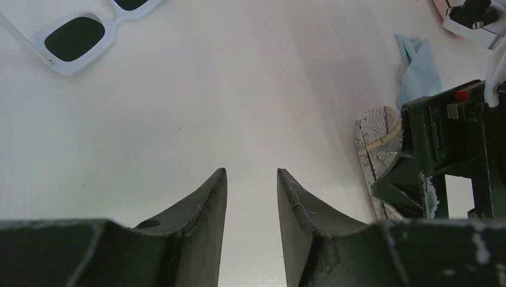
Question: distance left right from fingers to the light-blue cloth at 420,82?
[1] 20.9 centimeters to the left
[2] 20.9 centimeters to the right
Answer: 2

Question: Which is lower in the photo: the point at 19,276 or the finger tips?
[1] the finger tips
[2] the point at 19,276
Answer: 2

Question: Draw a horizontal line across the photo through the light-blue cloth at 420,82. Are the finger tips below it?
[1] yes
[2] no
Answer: 1

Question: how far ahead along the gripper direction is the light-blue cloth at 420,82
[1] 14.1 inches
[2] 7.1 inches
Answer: 2

